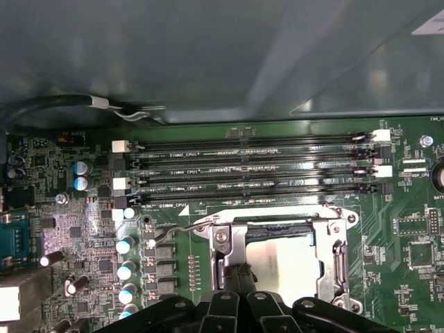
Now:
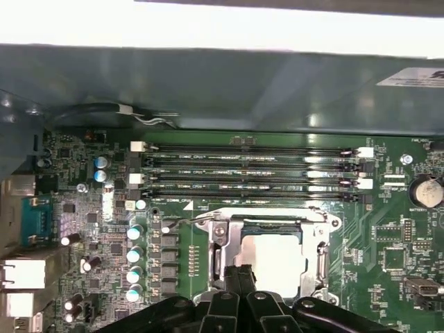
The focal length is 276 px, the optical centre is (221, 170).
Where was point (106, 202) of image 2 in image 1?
[90, 213]
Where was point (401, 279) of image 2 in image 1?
[430, 277]
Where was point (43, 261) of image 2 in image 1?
[16, 288]
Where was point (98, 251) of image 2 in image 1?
[84, 269]
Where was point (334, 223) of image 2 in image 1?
[350, 218]
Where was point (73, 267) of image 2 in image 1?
[58, 290]
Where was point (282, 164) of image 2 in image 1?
[287, 156]
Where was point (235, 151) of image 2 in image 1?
[233, 145]
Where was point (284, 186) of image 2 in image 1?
[290, 180]
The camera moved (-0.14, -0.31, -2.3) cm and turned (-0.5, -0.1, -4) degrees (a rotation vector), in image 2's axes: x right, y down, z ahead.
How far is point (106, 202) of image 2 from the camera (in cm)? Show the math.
Match in image 1: (90, 213)
Lens distortion: small
Corrected for the turn = (90, 213) rotated by (0.5, 0.1, 4) degrees = (88, 201)
Disparity in x = 88 − 106 = -18 px
Pixels from centre = 88 − 221 = -133 px
Depth = (focal length × move right − pixels from centre × move ahead) / disparity = (276 × (-0.14) − (-133) × (-2.3)) / (-18) = (-38.64 − 305.9) / (-18) = -344.54 / (-18) = 19.1 cm
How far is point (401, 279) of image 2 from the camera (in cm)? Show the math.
Match in image 1: (430, 277)
Lens distortion: small
Corrected for the turn = (430, 277) rotated by (0.5, 0.1, 4) degrees = (422, 289)
Disparity in x = 422 − 401 = 21 px
Pixels from centre = 422 − 221 = 201 px
Depth = (focal length × move right − pixels from centre × move ahead) / disparity = (276 × (-0.14) − 201 × (-2.3)) / 21 = (-38.64 − (-462.3)) / 21 = 423.66 / 21 = 20.2 cm
